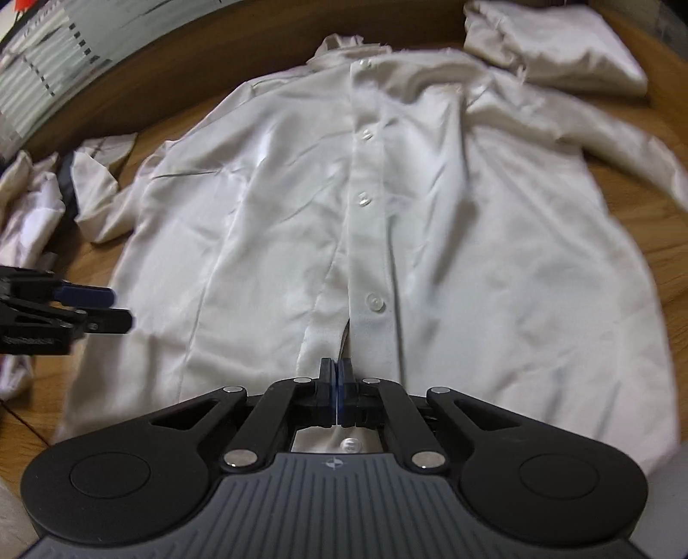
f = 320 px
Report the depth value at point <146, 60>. Roughly 0.291 m.
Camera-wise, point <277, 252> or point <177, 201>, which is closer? Point <277, 252>.
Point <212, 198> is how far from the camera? Roughly 0.252 m.
